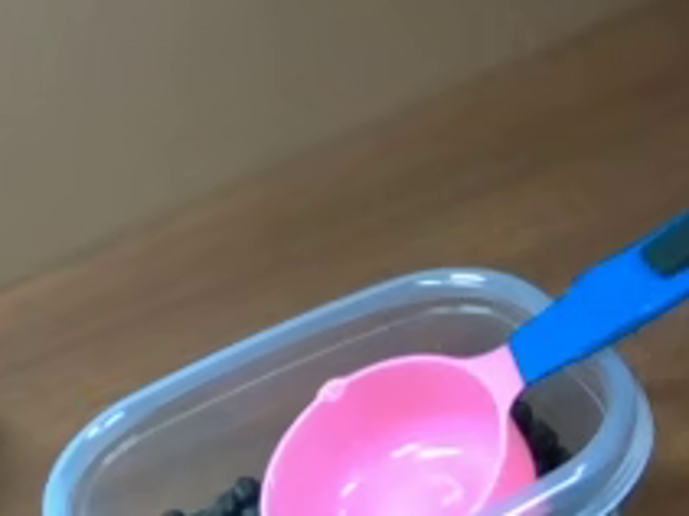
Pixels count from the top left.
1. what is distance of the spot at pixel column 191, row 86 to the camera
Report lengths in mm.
about 606 mm
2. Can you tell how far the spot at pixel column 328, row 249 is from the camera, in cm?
about 53.8 cm
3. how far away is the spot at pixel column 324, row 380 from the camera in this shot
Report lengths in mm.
about 347 mm
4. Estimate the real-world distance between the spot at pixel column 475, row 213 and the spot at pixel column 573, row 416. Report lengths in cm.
about 22.5 cm
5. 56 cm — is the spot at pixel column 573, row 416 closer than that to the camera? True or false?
true
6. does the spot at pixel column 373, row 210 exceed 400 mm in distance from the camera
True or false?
true
